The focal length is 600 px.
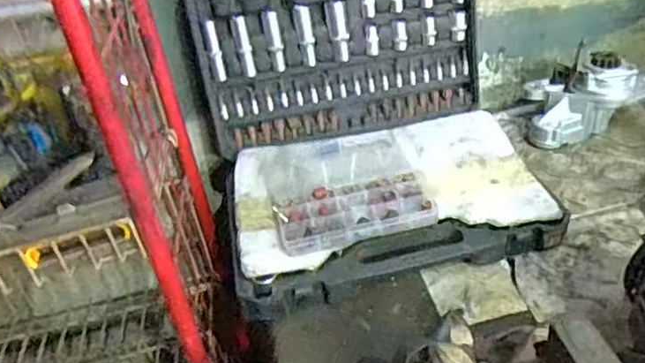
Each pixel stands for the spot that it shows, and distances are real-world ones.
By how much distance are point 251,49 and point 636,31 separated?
0.66m

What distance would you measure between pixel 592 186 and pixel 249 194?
44.6 centimetres

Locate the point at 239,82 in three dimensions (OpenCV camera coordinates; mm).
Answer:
(-109, -133, 825)

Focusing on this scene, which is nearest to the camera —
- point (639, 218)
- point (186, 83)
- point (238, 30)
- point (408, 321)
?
point (408, 321)

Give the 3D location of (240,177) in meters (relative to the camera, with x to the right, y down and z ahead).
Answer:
(-0.102, -0.006, 0.782)

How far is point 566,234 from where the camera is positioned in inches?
26.90

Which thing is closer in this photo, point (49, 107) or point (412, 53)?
point (49, 107)

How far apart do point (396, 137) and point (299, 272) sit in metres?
0.27

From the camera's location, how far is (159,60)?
0.82 m

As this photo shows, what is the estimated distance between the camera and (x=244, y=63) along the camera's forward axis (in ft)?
2.68

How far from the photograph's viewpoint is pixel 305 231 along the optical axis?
65.7 centimetres

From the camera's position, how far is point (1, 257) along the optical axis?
0.61m

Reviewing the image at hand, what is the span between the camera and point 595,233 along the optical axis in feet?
2.24

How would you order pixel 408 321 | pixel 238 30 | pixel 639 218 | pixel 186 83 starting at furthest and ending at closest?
1. pixel 186 83
2. pixel 238 30
3. pixel 639 218
4. pixel 408 321

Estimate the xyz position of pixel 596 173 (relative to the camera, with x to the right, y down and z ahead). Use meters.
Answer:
(0.376, -0.011, 0.790)

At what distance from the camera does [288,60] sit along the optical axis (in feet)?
2.71

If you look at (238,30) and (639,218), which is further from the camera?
(238,30)

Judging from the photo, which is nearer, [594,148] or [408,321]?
[408,321]

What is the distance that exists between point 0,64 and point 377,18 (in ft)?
1.53

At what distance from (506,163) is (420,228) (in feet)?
0.54

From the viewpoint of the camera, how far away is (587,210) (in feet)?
2.37

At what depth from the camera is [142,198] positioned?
602mm

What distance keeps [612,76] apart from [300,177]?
1.542ft
